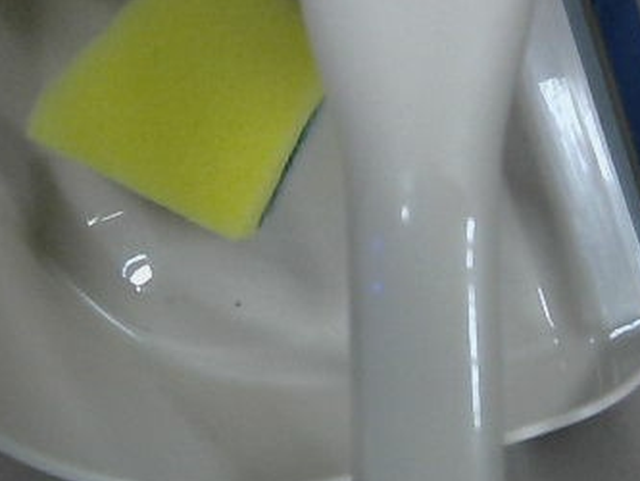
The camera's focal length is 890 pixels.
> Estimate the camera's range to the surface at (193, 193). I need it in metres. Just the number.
0.203
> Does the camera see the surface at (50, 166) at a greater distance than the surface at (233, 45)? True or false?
true
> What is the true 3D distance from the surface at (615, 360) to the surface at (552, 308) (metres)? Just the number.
0.021
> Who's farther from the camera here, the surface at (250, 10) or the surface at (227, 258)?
surface at (227, 258)
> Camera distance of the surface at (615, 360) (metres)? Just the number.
0.229
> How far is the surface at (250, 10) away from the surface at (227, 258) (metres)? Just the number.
0.073
